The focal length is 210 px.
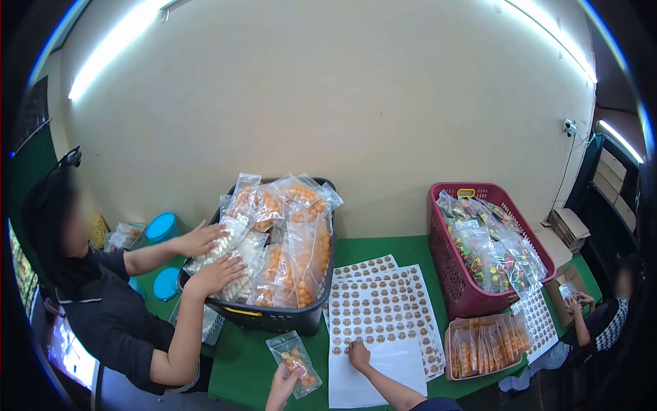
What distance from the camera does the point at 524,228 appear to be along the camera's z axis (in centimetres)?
58.8

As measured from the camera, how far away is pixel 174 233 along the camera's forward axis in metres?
0.883

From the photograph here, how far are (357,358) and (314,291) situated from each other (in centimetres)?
28.1

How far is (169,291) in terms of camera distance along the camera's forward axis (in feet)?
2.312

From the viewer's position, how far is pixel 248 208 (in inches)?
27.23

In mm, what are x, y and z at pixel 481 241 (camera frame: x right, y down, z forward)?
(470, 104, 533)

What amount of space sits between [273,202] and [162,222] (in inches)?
29.40

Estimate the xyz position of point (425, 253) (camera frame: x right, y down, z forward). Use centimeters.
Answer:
(45.8, 21.8, 93.8)

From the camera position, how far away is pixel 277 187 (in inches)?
27.26

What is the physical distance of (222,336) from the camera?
60.7 centimetres

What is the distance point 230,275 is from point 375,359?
1.763ft

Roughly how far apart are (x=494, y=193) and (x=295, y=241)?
93.0 centimetres

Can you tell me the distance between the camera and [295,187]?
2.334ft

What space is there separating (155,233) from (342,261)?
1003 mm

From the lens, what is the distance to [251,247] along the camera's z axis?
584 millimetres

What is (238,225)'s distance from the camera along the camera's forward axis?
24.96 inches

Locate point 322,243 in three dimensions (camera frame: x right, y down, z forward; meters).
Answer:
(-0.027, 0.098, 0.588)

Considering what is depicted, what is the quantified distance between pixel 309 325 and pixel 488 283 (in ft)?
1.789
